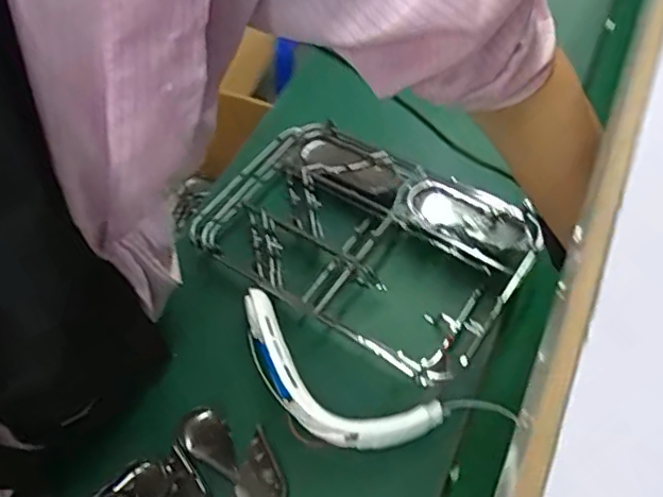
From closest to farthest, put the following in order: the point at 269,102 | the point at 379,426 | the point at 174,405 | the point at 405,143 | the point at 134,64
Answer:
the point at 134,64
the point at 379,426
the point at 174,405
the point at 405,143
the point at 269,102

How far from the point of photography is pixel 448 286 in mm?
698

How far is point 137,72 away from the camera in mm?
247

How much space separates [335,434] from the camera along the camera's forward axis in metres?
0.580

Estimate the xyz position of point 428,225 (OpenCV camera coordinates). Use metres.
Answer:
(0.109, -0.026, 0.693)

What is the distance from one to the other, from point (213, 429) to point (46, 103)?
43.9 cm

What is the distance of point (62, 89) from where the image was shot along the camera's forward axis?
0.242m

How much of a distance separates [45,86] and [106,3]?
4.4cm

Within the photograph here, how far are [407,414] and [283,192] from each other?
326mm

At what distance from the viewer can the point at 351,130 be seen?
30.23 inches

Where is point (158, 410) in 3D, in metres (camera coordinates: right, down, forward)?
(-0.183, 0.171, 0.653)

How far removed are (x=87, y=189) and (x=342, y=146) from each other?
1.621ft

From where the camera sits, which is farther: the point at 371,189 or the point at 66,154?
the point at 371,189

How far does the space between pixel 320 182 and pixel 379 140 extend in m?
0.088

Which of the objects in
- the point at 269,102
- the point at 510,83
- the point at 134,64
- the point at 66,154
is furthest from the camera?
the point at 269,102

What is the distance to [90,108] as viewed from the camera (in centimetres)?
25.5

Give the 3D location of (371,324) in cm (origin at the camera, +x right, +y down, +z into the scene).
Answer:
(4.4, 8.5, 68.9)

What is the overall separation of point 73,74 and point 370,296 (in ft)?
1.633

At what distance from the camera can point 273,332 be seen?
62.5cm

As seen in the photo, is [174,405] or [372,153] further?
[372,153]

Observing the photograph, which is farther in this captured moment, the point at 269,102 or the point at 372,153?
the point at 269,102

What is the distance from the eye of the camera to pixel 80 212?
322 mm

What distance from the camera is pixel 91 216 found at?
1.082 ft
